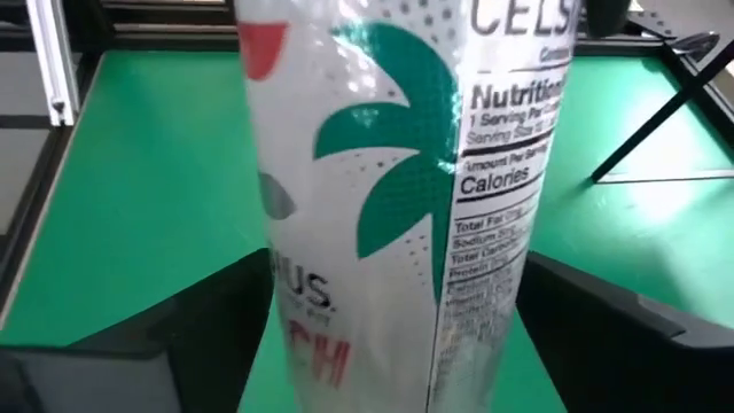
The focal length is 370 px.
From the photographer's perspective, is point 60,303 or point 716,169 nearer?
point 60,303

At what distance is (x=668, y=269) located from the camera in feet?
1.115

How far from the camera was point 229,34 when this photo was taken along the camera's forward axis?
1.422 ft

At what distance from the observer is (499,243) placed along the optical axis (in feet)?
0.196

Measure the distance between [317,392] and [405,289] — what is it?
0.115 ft

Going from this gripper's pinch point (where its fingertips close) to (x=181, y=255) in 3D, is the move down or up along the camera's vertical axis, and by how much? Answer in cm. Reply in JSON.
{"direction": "down", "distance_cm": 2.4}

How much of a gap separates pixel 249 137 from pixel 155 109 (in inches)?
4.12

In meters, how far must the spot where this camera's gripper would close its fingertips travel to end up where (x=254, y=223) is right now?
0.242

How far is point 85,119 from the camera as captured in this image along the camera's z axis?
0.367 meters

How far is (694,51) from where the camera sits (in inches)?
19.36

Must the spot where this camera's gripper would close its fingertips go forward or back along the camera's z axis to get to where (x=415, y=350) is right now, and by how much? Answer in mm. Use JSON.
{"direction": "back", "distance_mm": 44}

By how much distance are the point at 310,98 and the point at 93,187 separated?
36.6cm

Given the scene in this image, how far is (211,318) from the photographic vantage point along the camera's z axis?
0.227ft

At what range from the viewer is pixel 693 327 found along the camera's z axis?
0.063m

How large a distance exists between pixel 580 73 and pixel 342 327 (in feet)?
1.754

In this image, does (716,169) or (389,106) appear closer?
(389,106)

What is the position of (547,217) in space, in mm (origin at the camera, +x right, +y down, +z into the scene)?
(176, 13, 357)

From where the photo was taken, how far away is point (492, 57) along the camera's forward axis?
0.144 feet

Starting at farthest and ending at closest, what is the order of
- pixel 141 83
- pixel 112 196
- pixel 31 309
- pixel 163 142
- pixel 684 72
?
pixel 684 72
pixel 141 83
pixel 163 142
pixel 112 196
pixel 31 309

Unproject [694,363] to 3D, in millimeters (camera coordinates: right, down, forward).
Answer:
(49, 24, 55)

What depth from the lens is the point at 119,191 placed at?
1.078ft

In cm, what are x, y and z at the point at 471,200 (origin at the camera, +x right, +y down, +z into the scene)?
(1.5, -0.1, 5.3)

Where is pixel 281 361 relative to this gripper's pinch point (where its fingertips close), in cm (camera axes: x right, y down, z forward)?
(-7.2, 9.7, 16.3)

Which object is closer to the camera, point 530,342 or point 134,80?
point 530,342

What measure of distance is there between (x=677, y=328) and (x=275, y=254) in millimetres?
70

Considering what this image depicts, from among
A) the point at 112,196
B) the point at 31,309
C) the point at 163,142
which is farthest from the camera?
the point at 163,142

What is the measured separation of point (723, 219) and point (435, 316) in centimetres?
47.1
